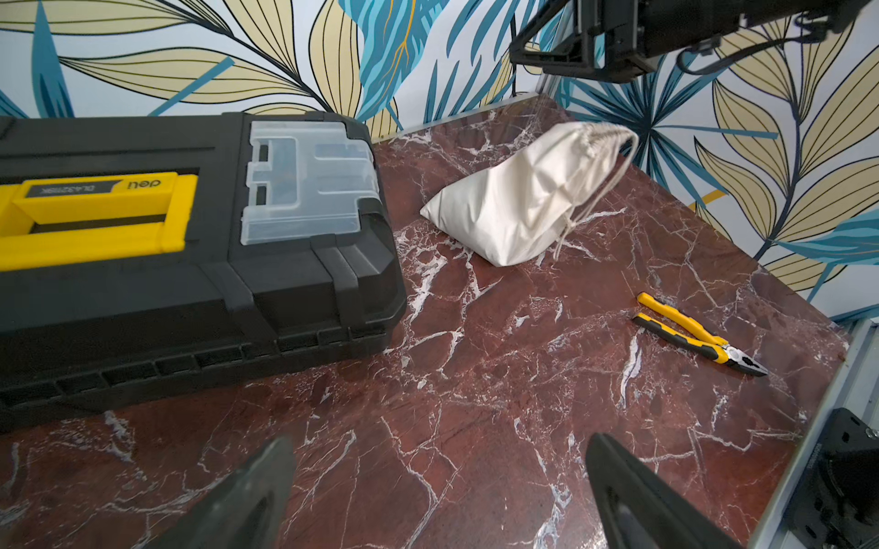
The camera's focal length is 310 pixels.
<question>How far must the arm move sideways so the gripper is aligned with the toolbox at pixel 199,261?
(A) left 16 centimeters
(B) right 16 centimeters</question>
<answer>(A) left 16 centimeters</answer>
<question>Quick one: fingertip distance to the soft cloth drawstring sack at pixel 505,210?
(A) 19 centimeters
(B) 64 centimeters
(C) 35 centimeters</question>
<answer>(C) 35 centimeters</answer>
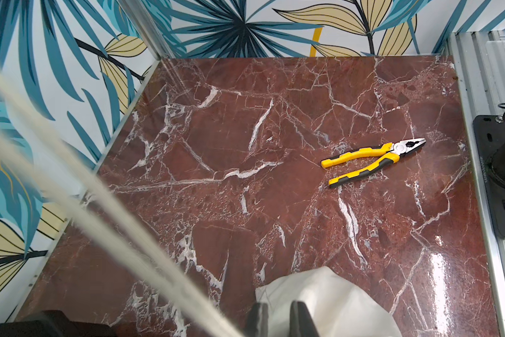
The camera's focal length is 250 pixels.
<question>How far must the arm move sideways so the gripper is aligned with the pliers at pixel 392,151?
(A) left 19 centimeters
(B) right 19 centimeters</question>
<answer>(B) right 19 centimeters</answer>
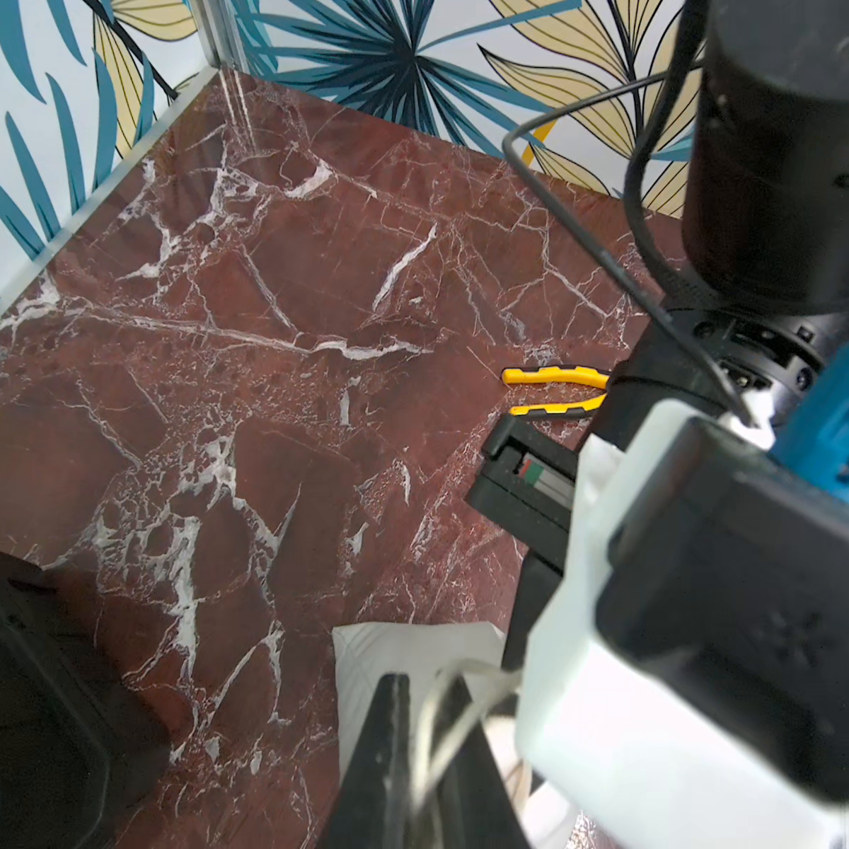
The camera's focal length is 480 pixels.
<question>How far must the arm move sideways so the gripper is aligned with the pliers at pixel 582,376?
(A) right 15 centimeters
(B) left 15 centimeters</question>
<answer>(A) right 15 centimeters</answer>
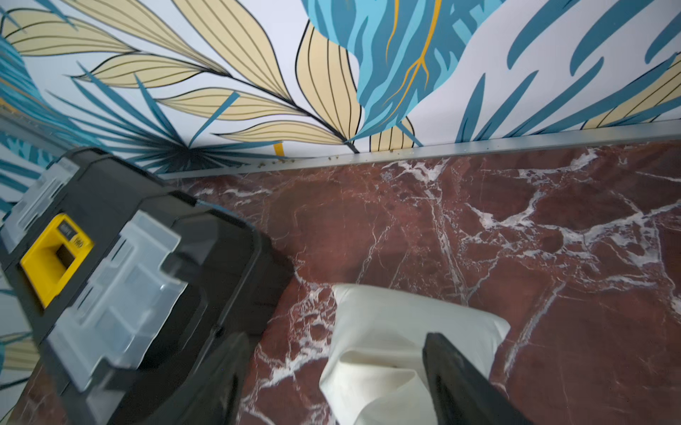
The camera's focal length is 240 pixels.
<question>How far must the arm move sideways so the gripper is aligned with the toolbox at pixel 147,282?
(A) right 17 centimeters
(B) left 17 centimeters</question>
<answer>(B) left 17 centimeters</answer>
